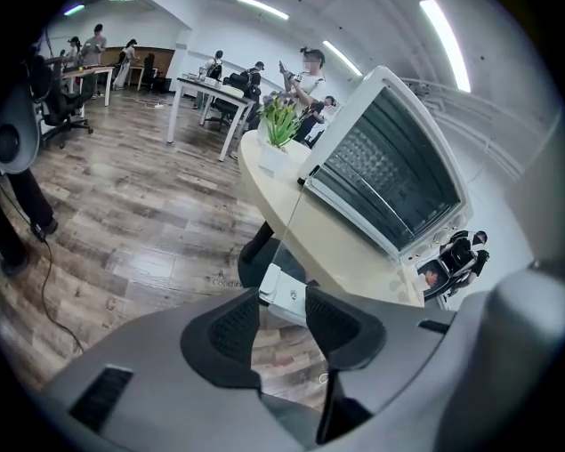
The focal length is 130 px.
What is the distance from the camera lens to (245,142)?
28.7 centimetres

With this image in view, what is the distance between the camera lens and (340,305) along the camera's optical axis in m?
0.065

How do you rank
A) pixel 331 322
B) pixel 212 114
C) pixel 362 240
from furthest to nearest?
pixel 212 114
pixel 362 240
pixel 331 322

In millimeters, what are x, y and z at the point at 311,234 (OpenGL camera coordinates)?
(42, -12, -190)

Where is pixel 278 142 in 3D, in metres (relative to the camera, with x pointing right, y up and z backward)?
(-0.007, 0.155, -0.225)

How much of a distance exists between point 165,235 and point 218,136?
1916 millimetres

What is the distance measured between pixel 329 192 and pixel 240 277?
777mm

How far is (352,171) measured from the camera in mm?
431

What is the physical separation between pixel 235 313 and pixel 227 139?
1.706 metres

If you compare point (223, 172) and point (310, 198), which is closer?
point (310, 198)

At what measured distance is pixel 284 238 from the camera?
0.174 meters

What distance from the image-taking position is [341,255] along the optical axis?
195 mm

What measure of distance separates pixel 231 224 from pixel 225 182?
521 millimetres

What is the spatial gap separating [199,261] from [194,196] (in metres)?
0.564

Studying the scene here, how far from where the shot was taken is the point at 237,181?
1.377m

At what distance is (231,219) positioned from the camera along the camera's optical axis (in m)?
1.063

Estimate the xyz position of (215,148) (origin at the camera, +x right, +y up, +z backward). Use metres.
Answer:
(-0.917, 1.069, -1.576)

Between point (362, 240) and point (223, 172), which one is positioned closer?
point (362, 240)

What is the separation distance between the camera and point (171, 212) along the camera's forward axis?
31.36 inches

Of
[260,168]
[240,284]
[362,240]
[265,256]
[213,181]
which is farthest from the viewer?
[213,181]

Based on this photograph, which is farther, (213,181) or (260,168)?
(213,181)

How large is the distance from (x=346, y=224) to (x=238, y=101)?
1.522m

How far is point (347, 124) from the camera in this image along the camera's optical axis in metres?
0.176
